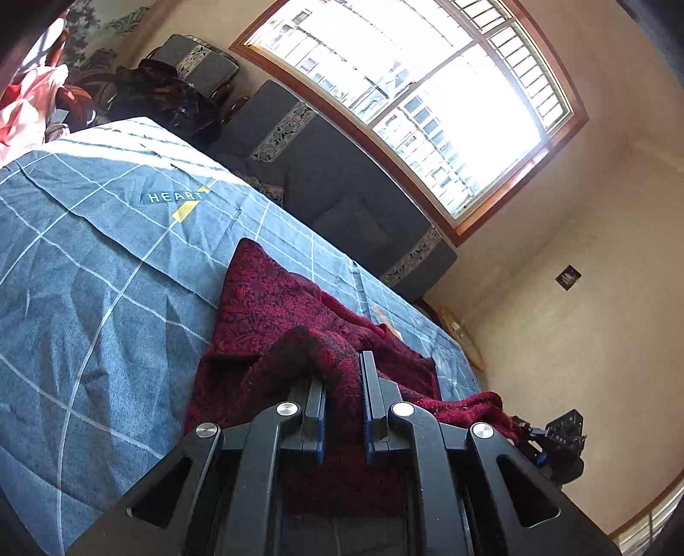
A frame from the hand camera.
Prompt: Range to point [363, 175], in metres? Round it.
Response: 1.31 metres

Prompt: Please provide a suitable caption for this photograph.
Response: A two-fingered gripper holds a patterned burgundy cloth above a blue covering in a sunlit room.

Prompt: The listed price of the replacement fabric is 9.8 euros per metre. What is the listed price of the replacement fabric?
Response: The replacement fabric is listed at 9.8 euros per metre.

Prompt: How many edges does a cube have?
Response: Twelve edges.

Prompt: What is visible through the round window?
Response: The window is rectangular; buildings are visible.

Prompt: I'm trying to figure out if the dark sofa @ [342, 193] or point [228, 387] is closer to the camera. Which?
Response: point [228, 387]

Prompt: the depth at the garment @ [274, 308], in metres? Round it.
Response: 0.29 metres

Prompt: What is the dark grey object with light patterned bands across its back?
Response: It is a sofa.

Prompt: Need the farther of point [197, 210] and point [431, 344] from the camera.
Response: point [431, 344]

